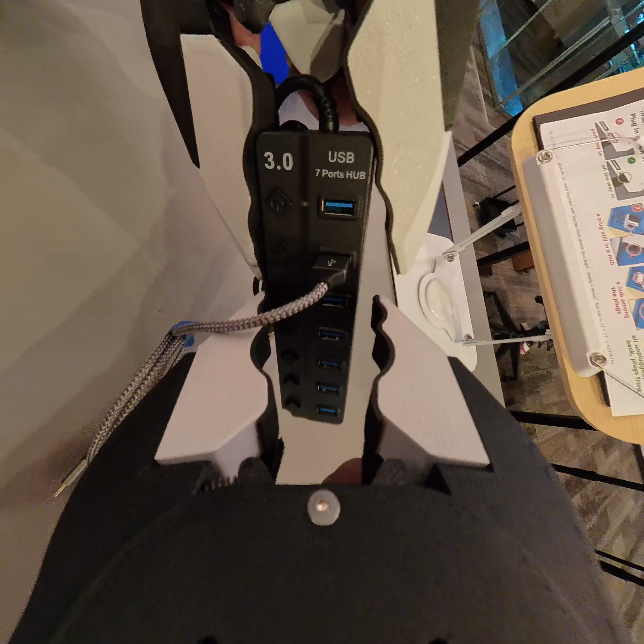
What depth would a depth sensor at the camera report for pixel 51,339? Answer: 0.6 feet
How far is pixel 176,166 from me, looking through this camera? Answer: 0.8 feet
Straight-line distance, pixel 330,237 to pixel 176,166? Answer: 0.7 feet
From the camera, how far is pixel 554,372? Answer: 7.9 feet
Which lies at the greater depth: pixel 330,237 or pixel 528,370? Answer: Pixel 528,370
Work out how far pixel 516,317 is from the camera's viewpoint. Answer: 7.3 feet
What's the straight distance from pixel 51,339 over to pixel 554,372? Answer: 10.5 feet
